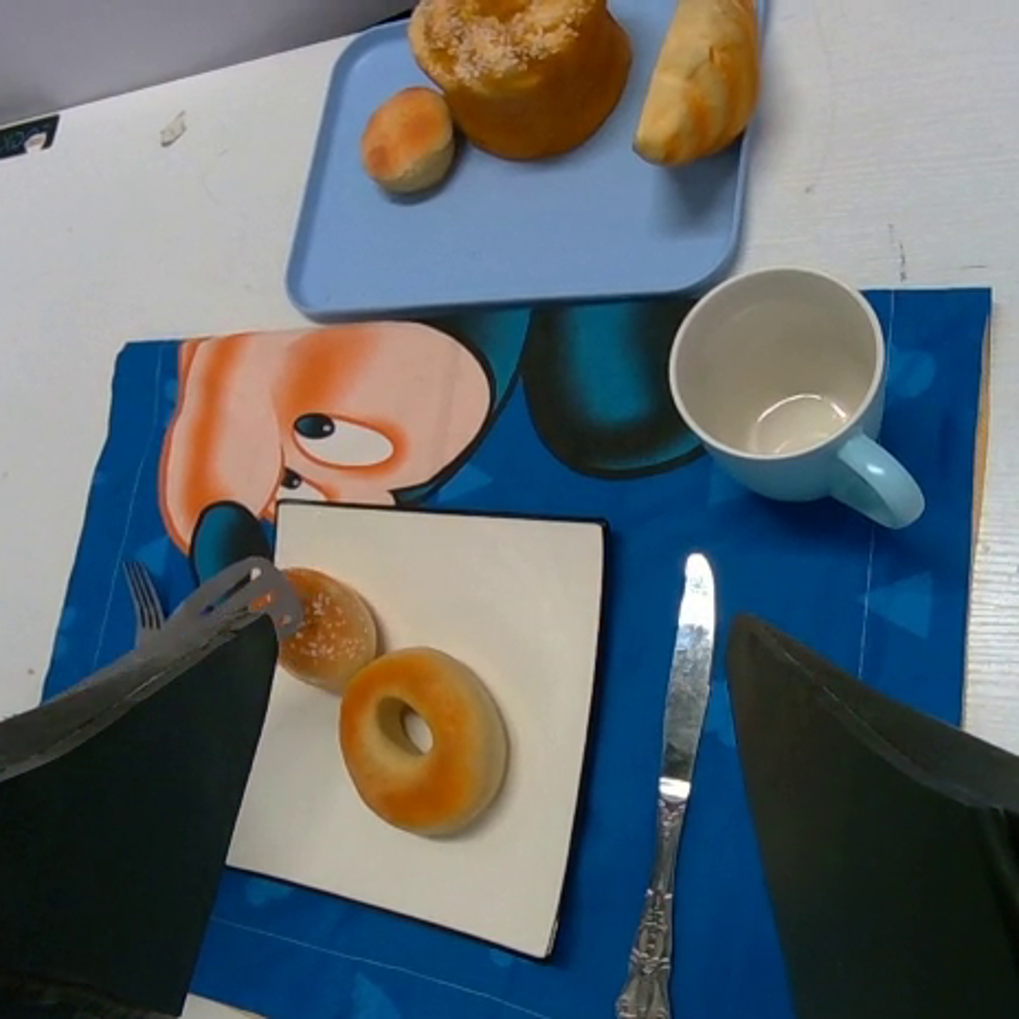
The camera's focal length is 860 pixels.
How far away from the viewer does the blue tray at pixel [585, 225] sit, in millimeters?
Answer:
507
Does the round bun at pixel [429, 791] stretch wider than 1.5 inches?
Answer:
yes
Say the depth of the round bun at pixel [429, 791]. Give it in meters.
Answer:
0.415
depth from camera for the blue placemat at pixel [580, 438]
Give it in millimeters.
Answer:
474
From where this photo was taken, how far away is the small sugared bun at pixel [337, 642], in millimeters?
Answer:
461
